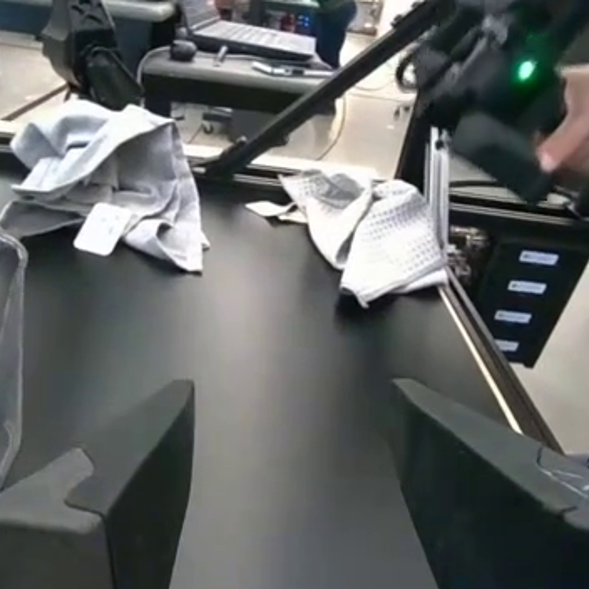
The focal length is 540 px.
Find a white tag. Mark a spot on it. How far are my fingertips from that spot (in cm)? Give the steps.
Where the fingertips would meet: pixel (294, 401), depth ≈ 11.0 cm
White tag: pixel (107, 223), depth ≈ 48.1 cm
Forward = object depth - fingertip depth = 48.1 - 11.0 = 37.1 cm
Right of the fingertips ≈ -13.1 cm
Down from the fingertips ≈ -9.3 cm
Straight-line distance = sqrt(forward^2 + right^2 + down^2) = sqrt(37.1^2 + (-13.1)^2 + (-9.3)^2) = 40.4 cm
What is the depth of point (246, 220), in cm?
56.7
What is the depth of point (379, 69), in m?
0.566
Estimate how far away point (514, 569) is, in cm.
6.5
